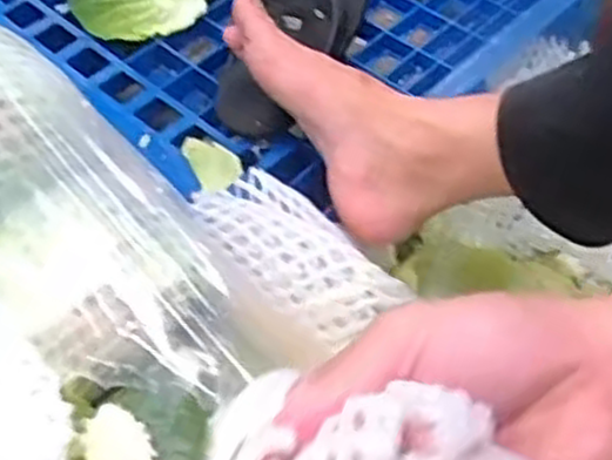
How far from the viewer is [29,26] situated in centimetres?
89.3

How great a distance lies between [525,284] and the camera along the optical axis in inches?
30.92

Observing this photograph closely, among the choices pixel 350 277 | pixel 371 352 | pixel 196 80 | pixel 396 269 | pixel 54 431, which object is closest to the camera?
pixel 371 352

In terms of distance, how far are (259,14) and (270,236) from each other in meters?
0.182

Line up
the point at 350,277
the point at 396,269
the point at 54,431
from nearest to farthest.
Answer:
the point at 54,431 → the point at 350,277 → the point at 396,269

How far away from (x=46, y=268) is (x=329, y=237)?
0.188 meters

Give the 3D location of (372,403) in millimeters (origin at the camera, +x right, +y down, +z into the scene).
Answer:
(18, 46, 238)

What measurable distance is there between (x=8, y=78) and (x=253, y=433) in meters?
0.363

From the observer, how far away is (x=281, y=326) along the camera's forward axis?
2.061 ft

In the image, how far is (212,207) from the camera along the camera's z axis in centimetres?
64.3

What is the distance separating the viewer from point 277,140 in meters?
0.761

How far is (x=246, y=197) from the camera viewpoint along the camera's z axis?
26.41 inches

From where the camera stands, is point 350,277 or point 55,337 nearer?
point 55,337

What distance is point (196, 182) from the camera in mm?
742

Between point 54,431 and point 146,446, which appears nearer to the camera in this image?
point 54,431

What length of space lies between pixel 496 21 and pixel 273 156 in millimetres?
275

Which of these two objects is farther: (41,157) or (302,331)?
(302,331)

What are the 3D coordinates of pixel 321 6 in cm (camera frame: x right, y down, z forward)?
(1.4, -21.4, 82.9)

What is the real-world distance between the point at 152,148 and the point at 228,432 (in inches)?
20.37

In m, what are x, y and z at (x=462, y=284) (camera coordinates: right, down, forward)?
(0.137, 0.048, 0.765)

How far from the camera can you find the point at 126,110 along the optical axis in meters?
0.781

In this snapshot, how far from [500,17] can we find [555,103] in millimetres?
305

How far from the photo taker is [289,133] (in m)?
0.761
